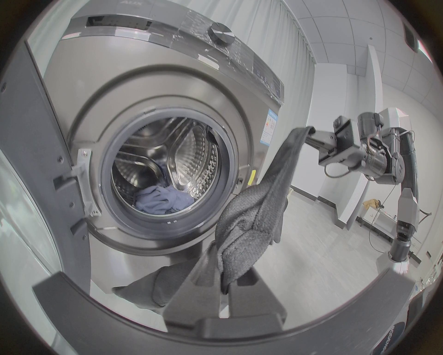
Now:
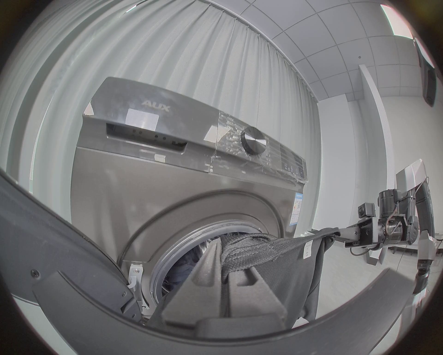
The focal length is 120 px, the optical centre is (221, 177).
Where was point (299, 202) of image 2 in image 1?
[273, 122]
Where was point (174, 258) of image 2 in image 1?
[124, 135]
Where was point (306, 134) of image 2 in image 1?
[296, 88]
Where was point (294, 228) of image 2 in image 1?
[265, 149]
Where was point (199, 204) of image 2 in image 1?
[156, 79]
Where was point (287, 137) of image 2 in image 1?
hidden
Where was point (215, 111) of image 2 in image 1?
[185, 8]
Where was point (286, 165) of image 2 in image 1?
[258, 72]
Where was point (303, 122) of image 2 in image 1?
[295, 75]
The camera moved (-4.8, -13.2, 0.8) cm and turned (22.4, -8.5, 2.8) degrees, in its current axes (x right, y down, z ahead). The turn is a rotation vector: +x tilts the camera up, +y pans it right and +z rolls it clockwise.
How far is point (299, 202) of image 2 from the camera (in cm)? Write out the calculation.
Same point in image 1: (273, 122)
Lens distortion: too large to triangulate
Depth ≈ 36.8 cm
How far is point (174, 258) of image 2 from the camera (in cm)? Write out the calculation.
Same point in image 1: (124, 135)
Lens distortion: too large to triangulate
Depth ≈ 17.6 cm
